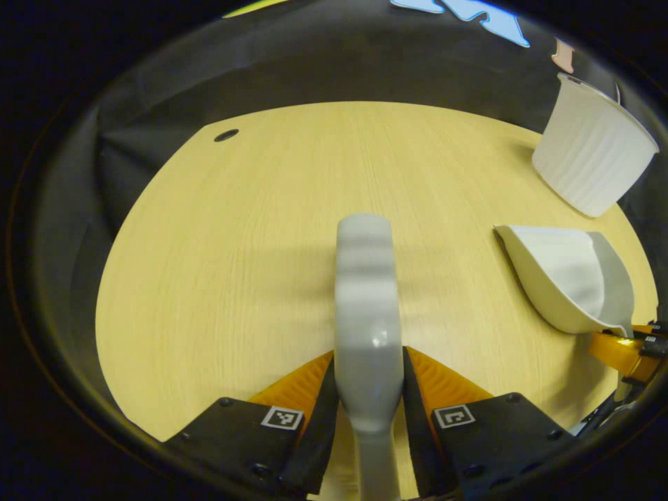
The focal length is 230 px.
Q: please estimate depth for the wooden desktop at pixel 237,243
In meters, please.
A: 0.231 m
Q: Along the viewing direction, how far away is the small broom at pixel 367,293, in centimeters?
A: 12.3 cm
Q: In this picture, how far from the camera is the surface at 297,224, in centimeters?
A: 23.3 cm
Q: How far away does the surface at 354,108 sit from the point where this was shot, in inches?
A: 15.3 in
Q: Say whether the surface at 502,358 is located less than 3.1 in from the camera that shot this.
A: no
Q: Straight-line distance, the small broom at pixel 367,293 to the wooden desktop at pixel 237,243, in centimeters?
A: 16.9 cm
